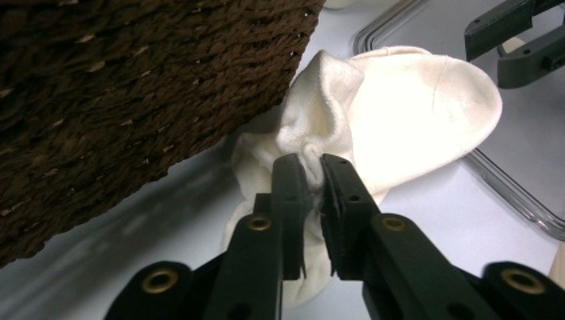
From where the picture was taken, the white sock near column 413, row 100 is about 162 millimetres away.
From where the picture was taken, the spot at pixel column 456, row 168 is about 185 millimetres away.
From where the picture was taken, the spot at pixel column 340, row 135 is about 104 millimetres away.
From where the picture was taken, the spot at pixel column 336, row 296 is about 134 millimetres away.
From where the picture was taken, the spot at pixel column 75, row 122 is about 78 millimetres away.
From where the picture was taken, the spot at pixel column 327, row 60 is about 110 millimetres away.
